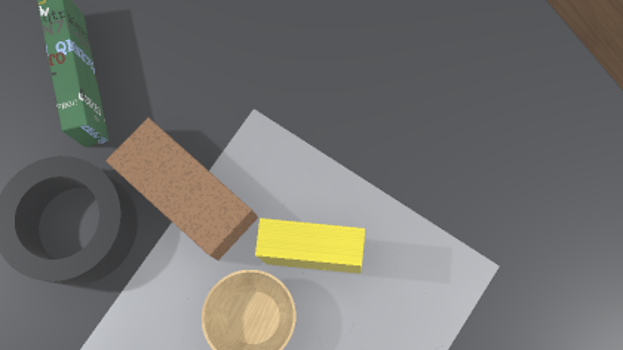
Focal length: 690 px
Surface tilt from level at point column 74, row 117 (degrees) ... 1°
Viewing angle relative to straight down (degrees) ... 14°
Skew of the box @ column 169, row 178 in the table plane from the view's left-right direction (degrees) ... 42°
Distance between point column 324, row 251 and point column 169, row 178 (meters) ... 0.164 m
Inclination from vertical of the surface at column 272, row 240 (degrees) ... 90°
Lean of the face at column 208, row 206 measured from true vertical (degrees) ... 90°
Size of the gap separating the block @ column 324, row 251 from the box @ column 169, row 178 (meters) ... 0.018 m
